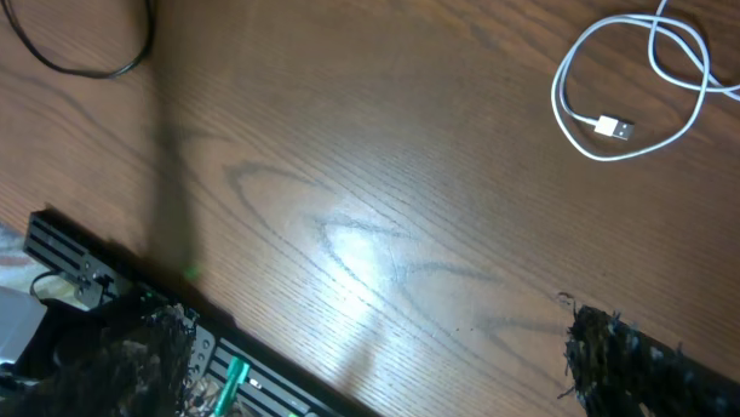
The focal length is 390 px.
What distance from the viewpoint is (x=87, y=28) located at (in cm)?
44.5

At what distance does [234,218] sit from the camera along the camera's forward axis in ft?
1.424

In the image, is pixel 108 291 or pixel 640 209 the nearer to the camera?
pixel 640 209

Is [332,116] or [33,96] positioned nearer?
[332,116]

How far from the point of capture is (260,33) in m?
0.388

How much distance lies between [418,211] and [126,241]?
36.6 cm

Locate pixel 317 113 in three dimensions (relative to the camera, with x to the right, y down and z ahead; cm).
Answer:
(-5.1, -9.4, 38.6)

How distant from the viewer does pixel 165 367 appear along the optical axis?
9.0cm

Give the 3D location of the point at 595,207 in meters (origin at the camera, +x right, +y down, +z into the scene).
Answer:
(0.192, 0.000, 0.333)

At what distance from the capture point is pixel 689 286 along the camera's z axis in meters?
0.323

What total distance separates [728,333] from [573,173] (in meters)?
0.180

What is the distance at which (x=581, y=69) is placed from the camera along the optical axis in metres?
0.318

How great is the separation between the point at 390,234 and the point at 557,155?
0.166 m

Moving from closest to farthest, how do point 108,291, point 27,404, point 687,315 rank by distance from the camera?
1. point 27,404
2. point 687,315
3. point 108,291

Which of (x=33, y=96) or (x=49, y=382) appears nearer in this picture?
(x=49, y=382)

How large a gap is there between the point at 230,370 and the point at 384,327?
0.591 ft

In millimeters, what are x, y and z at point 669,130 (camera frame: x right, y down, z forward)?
(237, -62, 308)

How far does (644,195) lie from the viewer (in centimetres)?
32.1

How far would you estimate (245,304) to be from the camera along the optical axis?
451mm

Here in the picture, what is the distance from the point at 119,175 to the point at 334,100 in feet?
0.950

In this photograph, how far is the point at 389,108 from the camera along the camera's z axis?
366 mm

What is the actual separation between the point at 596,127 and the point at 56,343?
1.632 ft

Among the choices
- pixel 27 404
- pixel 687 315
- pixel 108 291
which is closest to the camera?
pixel 27 404
